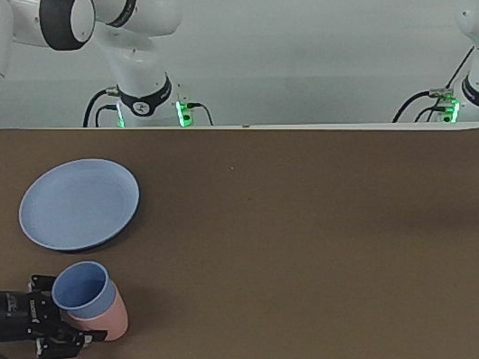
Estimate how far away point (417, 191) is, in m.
1.147
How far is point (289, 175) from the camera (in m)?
1.171
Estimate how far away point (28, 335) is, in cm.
81.5
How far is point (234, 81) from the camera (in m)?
1.901
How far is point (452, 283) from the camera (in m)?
1.021
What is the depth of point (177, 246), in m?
1.058
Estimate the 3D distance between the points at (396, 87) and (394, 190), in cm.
91.0
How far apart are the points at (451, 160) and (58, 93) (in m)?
1.418
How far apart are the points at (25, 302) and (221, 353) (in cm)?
30.9
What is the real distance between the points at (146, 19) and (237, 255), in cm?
49.2
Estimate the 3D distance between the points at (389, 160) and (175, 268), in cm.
50.5
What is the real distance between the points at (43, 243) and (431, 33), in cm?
131.6
